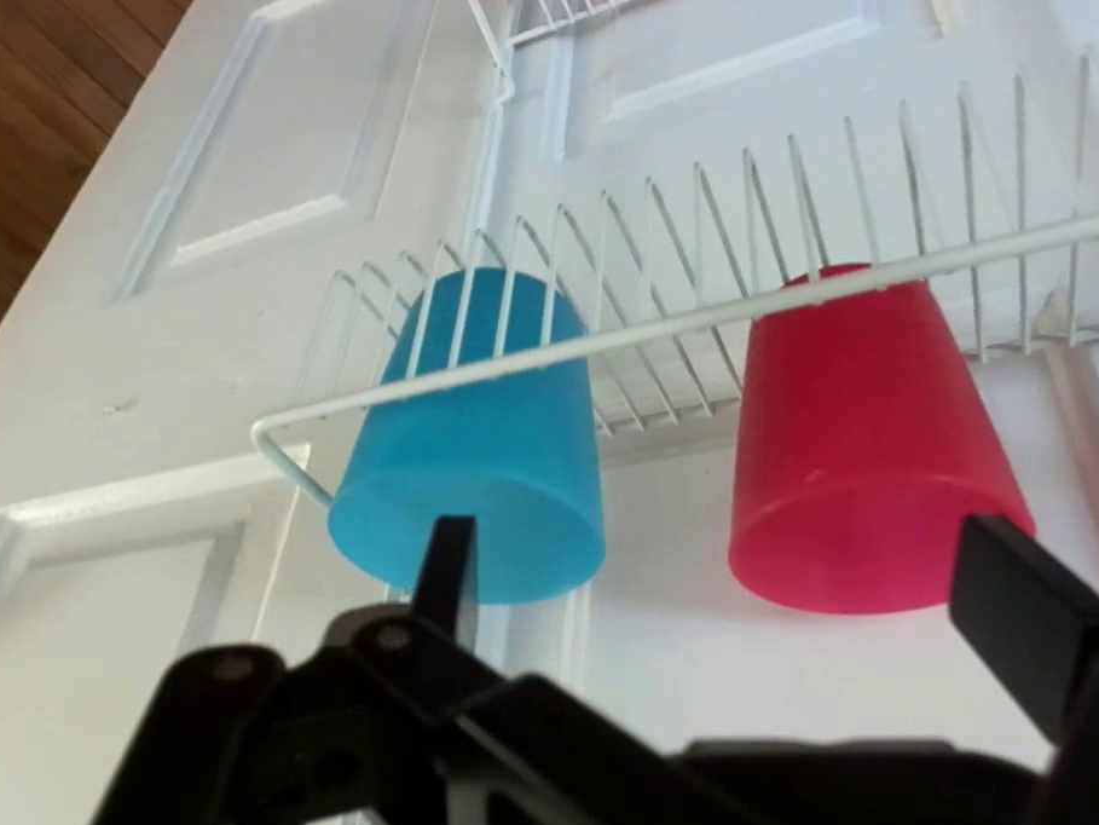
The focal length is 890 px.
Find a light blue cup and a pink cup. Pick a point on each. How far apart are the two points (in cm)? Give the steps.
Light blue cup: at (489, 449), depth ≈ 23.1 cm
Pink cup: at (869, 423), depth ≈ 22.5 cm
Offset across the image ≈ 9.7 cm
Depth offset = 23.1 - 22.5 = 0.6 cm
Straight-line distance = √(offset across the image² + depth offset²) = √(9.7² + 0.6²) = 9.7 cm
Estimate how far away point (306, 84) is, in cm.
71.8
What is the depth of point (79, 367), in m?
0.59
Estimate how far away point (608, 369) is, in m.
0.38
